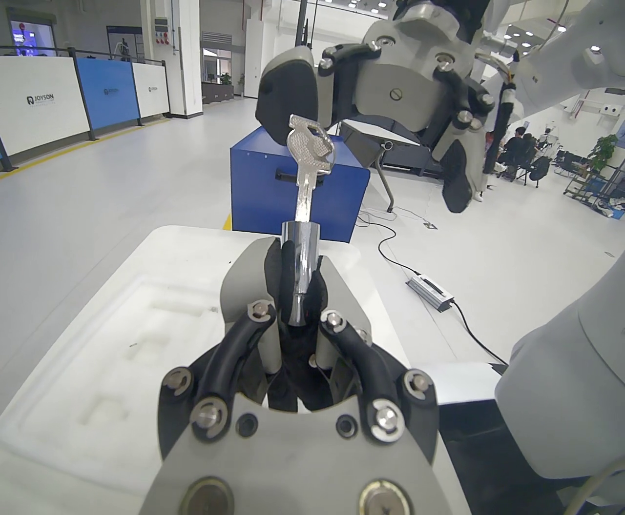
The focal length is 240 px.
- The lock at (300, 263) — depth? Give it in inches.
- The estimated depth of the lock at (300, 263) from the camera is 4.4 in.
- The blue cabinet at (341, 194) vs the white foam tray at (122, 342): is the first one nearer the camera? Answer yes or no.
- no
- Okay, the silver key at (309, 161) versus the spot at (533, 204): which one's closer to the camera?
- The silver key at (309, 161) and the spot at (533, 204) differ in depth, and the closer of them is the silver key at (309, 161).
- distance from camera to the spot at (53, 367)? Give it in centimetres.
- The spot at (53, 367) is at a depth of 29.2 cm.
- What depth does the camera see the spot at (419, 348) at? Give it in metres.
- The distance from the camera to the spot at (419, 348) is 1.188 m.
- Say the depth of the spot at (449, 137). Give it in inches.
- The spot at (449, 137) lies at roughly 5.3 in from the camera.
